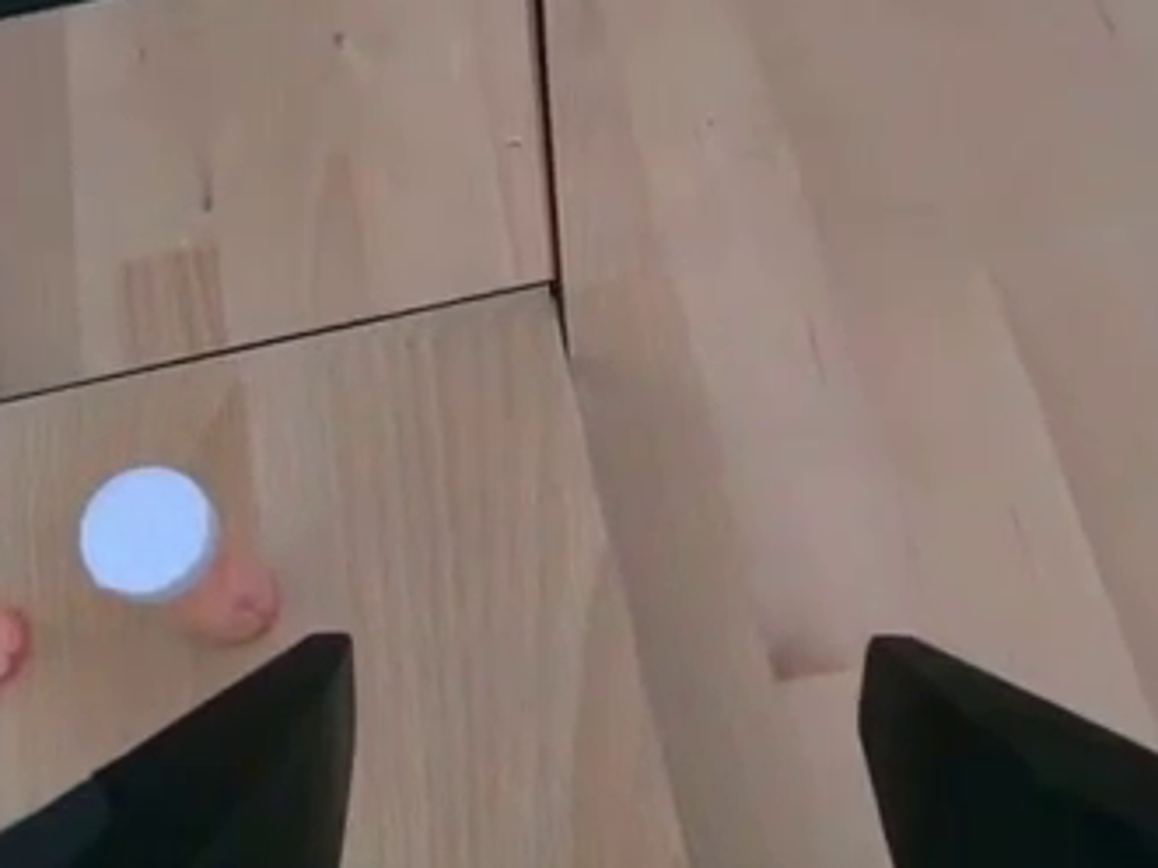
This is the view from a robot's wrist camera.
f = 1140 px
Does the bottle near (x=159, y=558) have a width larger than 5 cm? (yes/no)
no
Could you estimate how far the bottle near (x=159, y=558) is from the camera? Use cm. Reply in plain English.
Roughly 22.2 cm from the viewpoint.
